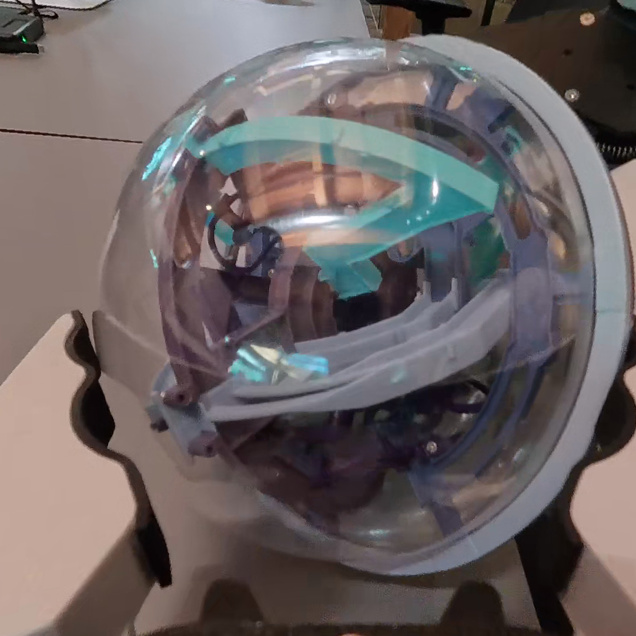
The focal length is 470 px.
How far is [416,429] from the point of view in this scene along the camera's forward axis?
0.358 feet

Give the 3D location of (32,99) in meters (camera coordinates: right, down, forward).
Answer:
(-0.297, -0.229, 0.543)

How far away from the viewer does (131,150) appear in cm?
45.7

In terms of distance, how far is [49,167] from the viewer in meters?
0.418

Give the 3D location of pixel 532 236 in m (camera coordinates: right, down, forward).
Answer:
(0.049, -0.018, 0.105)

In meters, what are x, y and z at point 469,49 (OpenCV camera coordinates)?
(0.039, -0.068, 0.121)

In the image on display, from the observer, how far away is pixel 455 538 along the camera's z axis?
111mm

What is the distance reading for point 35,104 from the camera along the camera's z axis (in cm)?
52.9

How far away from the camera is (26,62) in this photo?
64.3 centimetres

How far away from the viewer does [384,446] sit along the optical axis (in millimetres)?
110

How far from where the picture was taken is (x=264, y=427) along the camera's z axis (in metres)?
0.111

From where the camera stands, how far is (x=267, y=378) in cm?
10.7
